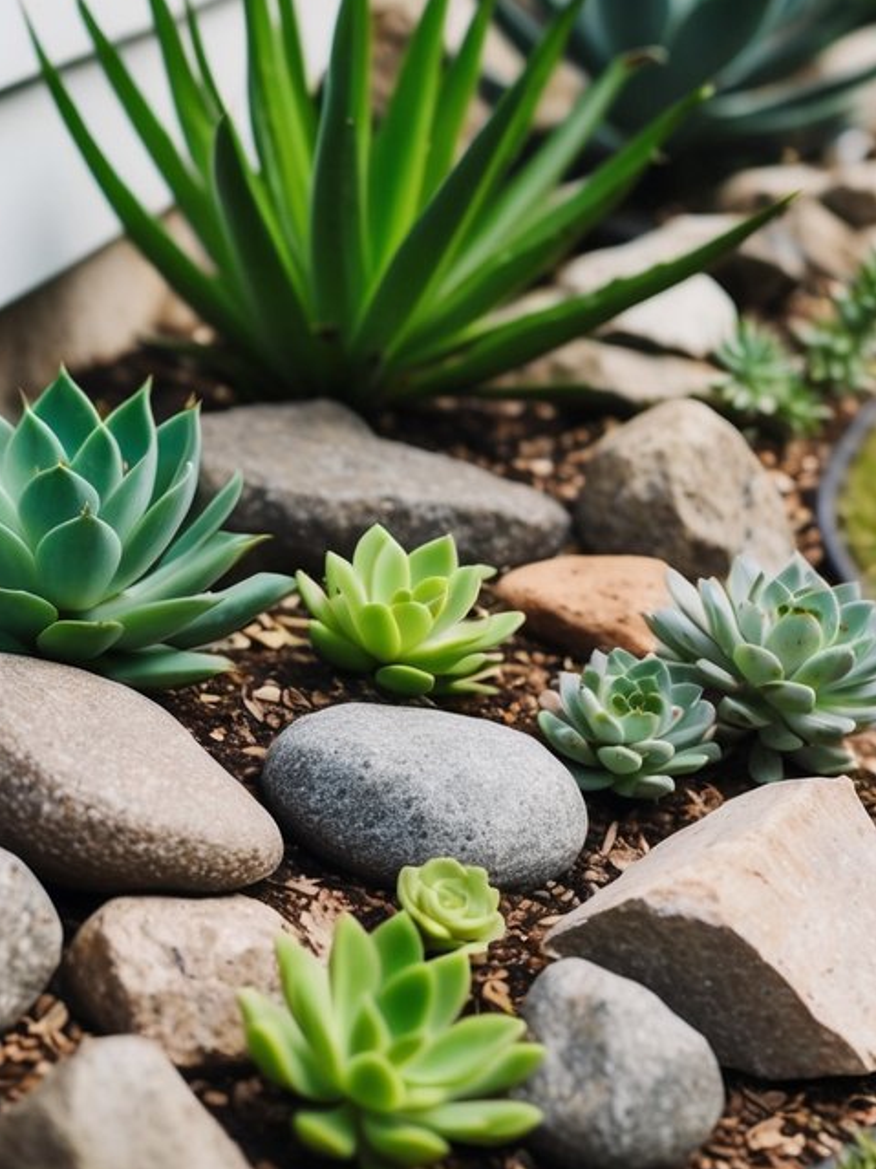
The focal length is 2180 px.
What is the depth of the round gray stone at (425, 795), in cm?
221.3
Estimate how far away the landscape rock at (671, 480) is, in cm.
288.5
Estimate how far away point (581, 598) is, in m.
2.686
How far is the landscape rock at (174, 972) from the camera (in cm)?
195.5
